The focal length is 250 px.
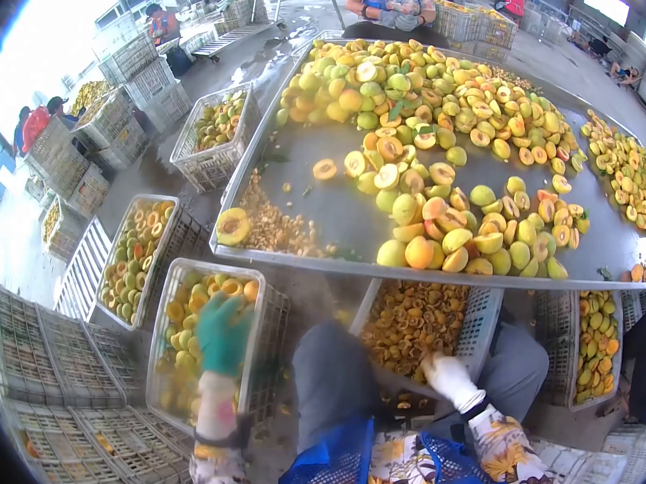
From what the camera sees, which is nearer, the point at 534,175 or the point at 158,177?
the point at 534,175

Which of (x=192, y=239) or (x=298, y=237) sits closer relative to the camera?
(x=298, y=237)

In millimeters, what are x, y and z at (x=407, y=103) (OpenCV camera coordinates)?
(246, -415, 642)

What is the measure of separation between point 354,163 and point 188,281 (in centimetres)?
64.1

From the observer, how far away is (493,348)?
513mm

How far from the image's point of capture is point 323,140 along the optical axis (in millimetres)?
699

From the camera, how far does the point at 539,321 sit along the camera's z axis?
0.726 meters

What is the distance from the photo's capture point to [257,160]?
671 millimetres

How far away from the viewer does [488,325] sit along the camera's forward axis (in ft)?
1.822

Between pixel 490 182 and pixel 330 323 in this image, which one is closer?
pixel 330 323

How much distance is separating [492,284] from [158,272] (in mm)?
1011

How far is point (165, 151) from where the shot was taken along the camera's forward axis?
1.549 m

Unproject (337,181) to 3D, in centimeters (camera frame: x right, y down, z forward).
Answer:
(3.5, -14.9, 61.2)

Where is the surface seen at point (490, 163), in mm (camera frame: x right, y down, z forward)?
(510, -246, 629)

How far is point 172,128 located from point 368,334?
199.6 cm

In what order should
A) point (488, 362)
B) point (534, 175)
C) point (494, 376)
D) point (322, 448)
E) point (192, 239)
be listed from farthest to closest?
point (192, 239) > point (534, 175) > point (488, 362) > point (494, 376) > point (322, 448)

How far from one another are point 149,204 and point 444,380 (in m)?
1.214

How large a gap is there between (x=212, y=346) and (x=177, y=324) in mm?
511

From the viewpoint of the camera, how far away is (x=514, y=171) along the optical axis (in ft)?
1.981

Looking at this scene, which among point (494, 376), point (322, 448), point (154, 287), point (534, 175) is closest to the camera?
point (322, 448)

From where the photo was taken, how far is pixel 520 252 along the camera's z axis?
0.416 m

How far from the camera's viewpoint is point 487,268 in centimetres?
41.5

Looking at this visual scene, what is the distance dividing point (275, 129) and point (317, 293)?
58.6 centimetres
